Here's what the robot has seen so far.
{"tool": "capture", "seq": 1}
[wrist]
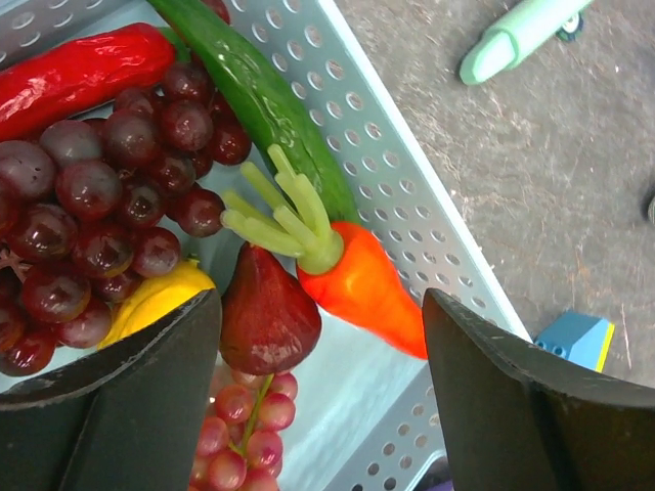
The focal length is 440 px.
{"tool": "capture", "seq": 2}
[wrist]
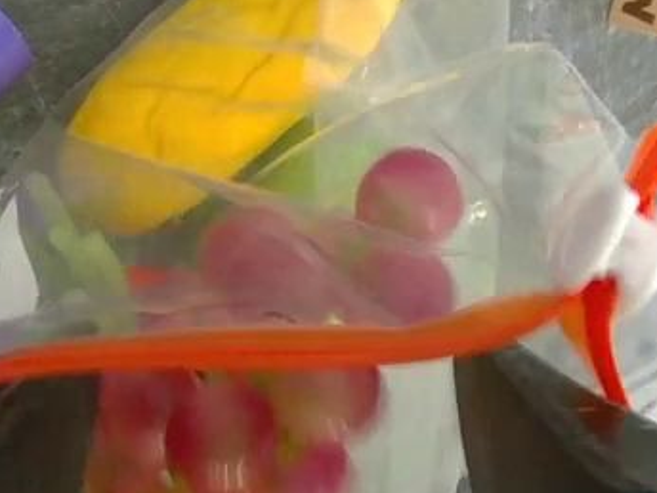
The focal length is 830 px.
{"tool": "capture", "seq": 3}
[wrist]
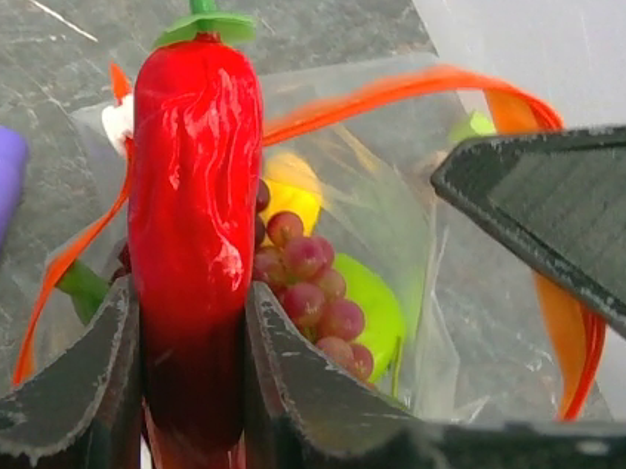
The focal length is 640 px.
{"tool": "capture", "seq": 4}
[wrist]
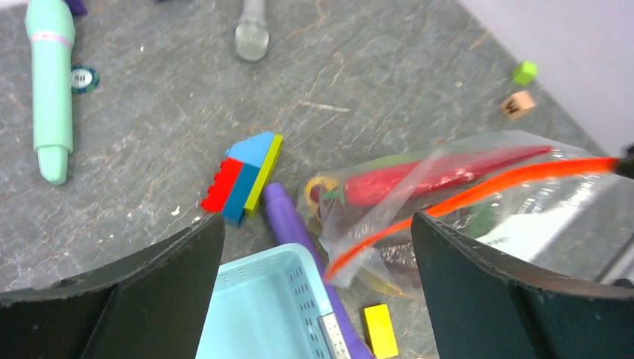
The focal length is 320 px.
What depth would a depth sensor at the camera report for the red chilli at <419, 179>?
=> Around 24.2 cm.
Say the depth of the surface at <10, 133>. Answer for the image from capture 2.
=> Around 23.6 cm.
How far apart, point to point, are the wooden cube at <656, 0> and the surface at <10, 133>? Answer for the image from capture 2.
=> Around 30.1 cm.
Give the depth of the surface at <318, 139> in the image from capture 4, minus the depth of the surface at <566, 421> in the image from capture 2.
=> 32.3 cm.
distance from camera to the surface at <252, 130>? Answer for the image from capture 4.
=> Around 40.6 cm.
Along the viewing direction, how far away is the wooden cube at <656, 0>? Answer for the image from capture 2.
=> Around 39.1 cm.
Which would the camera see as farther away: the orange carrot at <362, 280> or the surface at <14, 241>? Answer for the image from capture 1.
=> The orange carrot at <362, 280>.
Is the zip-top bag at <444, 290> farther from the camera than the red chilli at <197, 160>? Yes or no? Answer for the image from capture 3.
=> Yes.
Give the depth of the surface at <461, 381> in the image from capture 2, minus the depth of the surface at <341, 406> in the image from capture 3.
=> 5.9 cm.
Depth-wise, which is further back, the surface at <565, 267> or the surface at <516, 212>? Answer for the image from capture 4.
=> The surface at <565, 267>.
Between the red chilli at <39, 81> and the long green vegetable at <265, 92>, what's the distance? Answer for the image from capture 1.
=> Around 8.2 cm.
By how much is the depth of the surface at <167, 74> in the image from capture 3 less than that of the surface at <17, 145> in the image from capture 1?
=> 2.7 cm.
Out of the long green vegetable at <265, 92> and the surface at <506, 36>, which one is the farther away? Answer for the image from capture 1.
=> The surface at <506, 36>.
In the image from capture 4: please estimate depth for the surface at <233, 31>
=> Around 46.3 cm.
